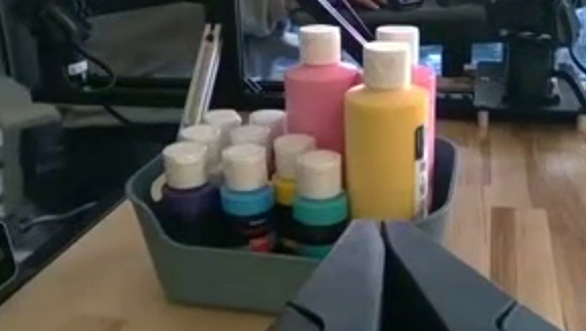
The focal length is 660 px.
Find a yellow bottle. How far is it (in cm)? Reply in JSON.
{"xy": [388, 173], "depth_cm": 38.2}
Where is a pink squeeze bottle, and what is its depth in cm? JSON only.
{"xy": [321, 78], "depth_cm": 41.9}
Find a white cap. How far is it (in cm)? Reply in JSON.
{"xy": [321, 161], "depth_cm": 39.0}
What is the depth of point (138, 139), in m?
0.681
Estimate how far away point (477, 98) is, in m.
0.720
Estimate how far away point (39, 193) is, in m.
0.553
